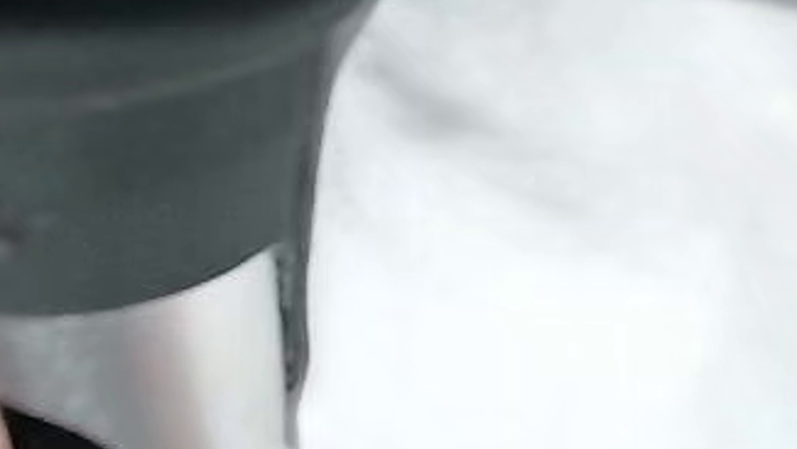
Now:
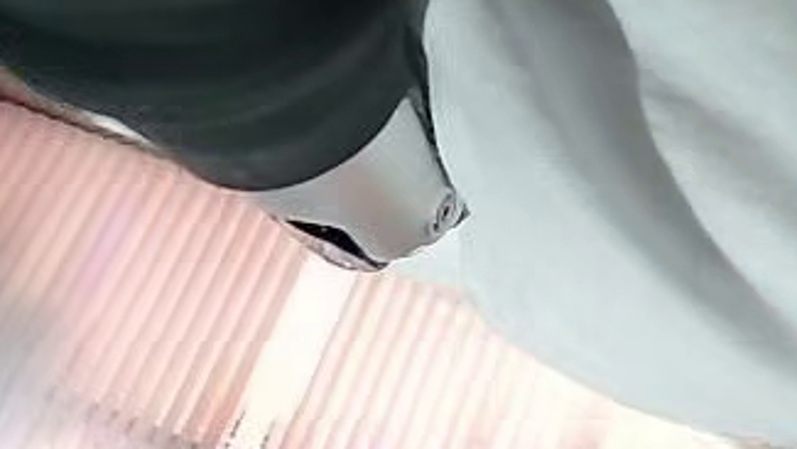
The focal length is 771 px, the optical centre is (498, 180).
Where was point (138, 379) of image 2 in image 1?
out of view
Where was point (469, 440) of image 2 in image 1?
out of view
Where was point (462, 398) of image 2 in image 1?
out of view
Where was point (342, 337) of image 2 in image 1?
out of view
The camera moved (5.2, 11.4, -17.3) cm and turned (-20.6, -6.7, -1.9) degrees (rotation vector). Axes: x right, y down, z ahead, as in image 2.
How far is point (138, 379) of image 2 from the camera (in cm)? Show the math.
Same point in image 1: out of view, so can't triangulate
Depth ≈ 188.4 cm
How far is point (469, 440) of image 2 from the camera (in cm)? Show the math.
Same point in image 1: out of view, so can't triangulate
Depth ≈ 188.3 cm
